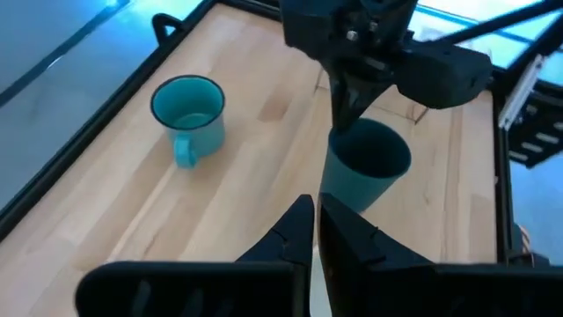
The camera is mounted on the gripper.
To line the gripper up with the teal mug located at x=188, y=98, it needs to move 18.0cm left.
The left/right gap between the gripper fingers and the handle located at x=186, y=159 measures 16.0cm left.
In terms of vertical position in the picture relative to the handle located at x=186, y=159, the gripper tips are further down.
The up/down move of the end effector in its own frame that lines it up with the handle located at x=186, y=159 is 9.1cm down.
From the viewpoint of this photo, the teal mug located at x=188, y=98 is 50.0cm away.
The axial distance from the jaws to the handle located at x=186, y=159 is 31.4cm.
